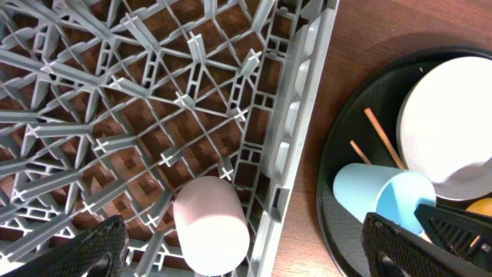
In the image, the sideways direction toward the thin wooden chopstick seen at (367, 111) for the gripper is right.
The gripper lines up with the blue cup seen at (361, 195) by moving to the right.
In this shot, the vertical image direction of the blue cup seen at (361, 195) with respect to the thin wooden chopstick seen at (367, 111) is down.
